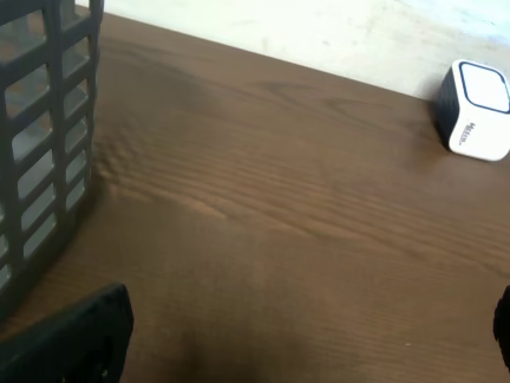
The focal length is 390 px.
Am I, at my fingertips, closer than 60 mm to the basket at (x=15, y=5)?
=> no
